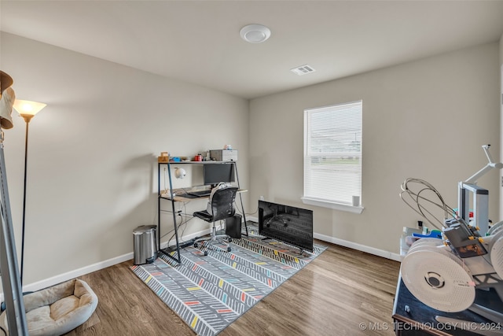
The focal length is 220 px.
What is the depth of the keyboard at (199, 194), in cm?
319.6
